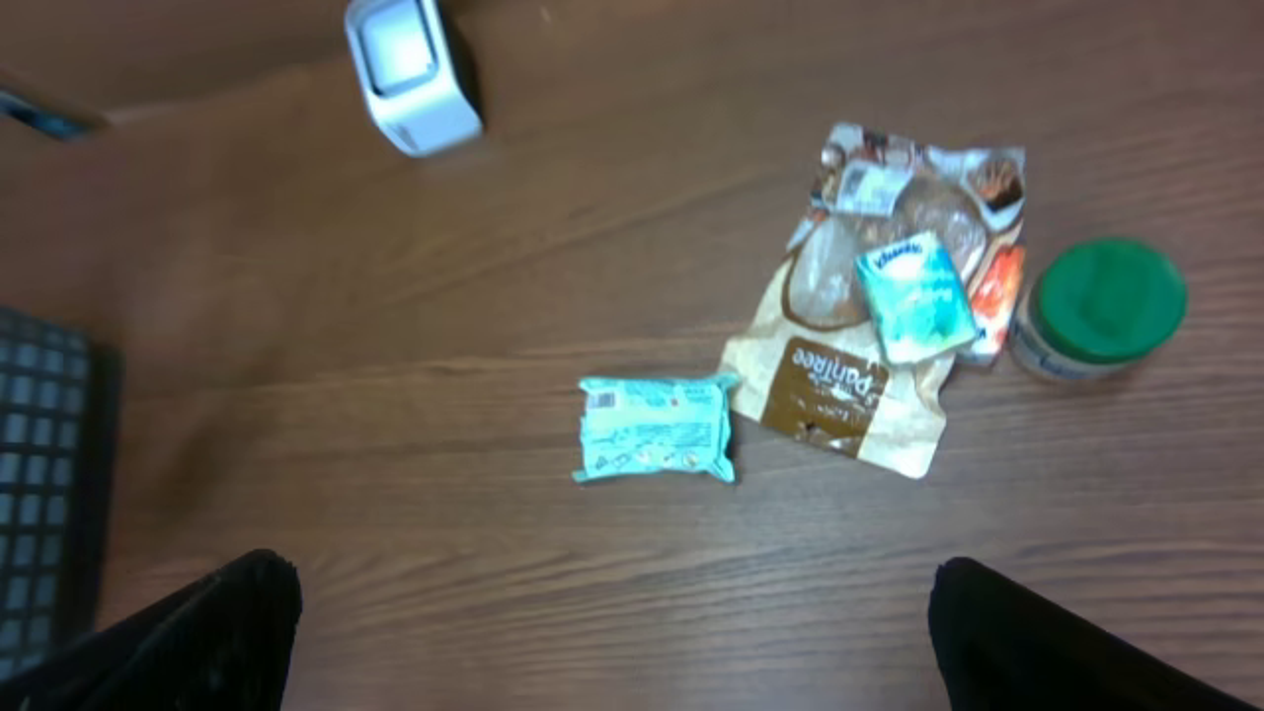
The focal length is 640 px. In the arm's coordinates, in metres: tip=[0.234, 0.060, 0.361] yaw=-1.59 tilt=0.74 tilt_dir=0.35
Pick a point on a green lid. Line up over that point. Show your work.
Green lid: at (1108, 299)
Going straight down, the gripper lands at: (798, 533)
Gap right in the image ≈ 0.173 m
Gap up in the image ≈ 0.122 m
Image right, in the arm's axes = (cos(yaw), sin(yaw)) = (cos(-1.59), sin(-1.59)) = (-0.019, -1.000)
Image up, in the arm's axes = (-sin(yaw), cos(yaw)) = (1.000, -0.019)
Move = gap right × image right + gap up × image up = 0.173 × (-0.019, -1.000) + 0.122 × (1.000, -0.019) = (0.119, -0.175) m
Goal = tip + move = (0.234, 0.060) + (0.119, -0.175) = (0.353, -0.115) m
Length of the move = √(0.119² + (-0.175)²) = 0.212 m
Lined up to begin with (within 0.02 m)? 0.212 ≥ 0.02, so no
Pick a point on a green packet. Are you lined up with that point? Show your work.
Green packet: at (656, 431)
Going straight down, the gripper lands at: (798, 533)
Gap right in the image ≈ -0.092 m
Gap up in the image ≈ 0.070 m
Image right, in the arm's axes = (cos(yaw), sin(yaw)) = (cos(-1.59), sin(-1.59)) = (-0.019, -1.000)
Image up, in the arm's axes = (-sin(yaw), cos(yaw)) = (1.000, -0.019)
Move = gap right × image right + gap up × image up = -0.092 × (-0.019, -1.000) + 0.070 × (1.000, -0.019) = (0.072, 0.091) m
Goal = tip + move = (0.234, 0.060) + (0.072, 0.091) = (0.306, 0.151) m
Length of the move = √(0.072² + 0.091²) = 0.116 m
Lined up (within 0.02 m)? 0.116 ≥ 0.02, so no
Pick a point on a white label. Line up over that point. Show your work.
White label: at (871, 186)
Going straight down, the gripper lands at: (798, 533)
Gap right in the image ≈ 0.066 m
Gap up in the image ≈ 0.236 m
Image right, in the arm's axes = (cos(yaw), sin(yaw)) = (cos(-1.59), sin(-1.59)) = (-0.019, -1.000)
Image up, in the arm's axes = (-sin(yaw), cos(yaw)) = (1.000, -0.019)
Move = gap right × image right + gap up × image up = 0.066 × (-0.019, -1.000) + 0.236 × (1.000, -0.019) = (0.235, -0.070) m
Goal = tip + move = (0.234, 0.060) + (0.235, -0.070) = (0.469, -0.010) m
Length of the move = √(0.235² + (-0.070)²) = 0.245 m
Lined up to begin with (within 0.02 m)? 0.245 ≥ 0.02, so no
